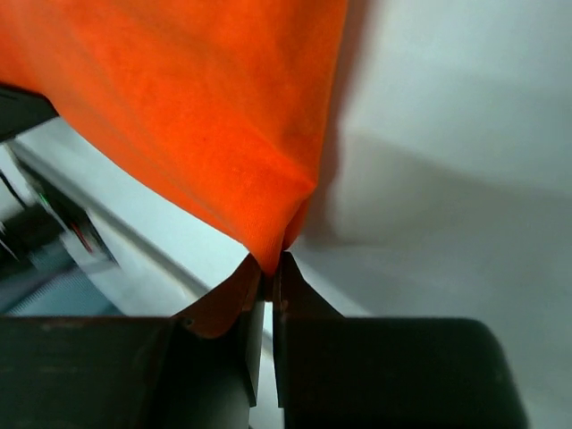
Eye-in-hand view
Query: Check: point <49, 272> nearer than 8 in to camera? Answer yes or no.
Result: no
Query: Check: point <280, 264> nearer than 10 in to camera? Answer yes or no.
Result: yes
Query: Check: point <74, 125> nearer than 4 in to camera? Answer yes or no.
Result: no
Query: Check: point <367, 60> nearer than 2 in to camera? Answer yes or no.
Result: no
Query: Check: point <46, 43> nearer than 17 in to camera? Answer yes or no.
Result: yes
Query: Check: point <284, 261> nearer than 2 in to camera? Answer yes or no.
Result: no
